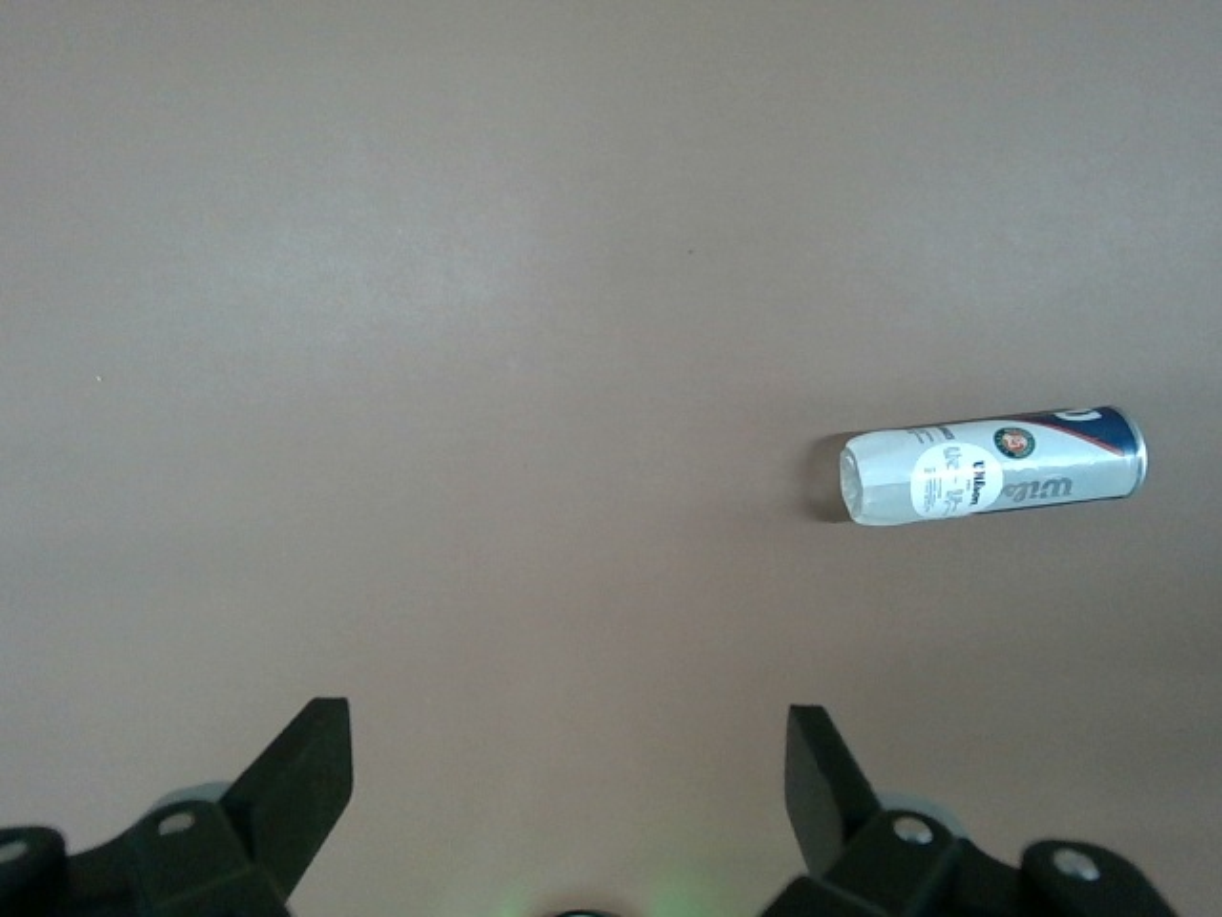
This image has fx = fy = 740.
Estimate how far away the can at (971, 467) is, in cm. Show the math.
True span ~ 22.4 cm
Endpoints: (840, 483), (1144, 448)
Apparent span = sqrt((1144 - 840)**2 + (483 - 448)**2) = 306 px
Depth = focal length * true span / apparent span = 740 * 22.4 / 306 = 54.2 cm
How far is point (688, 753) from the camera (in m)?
0.68
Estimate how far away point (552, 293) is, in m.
0.61
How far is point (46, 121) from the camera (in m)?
0.59
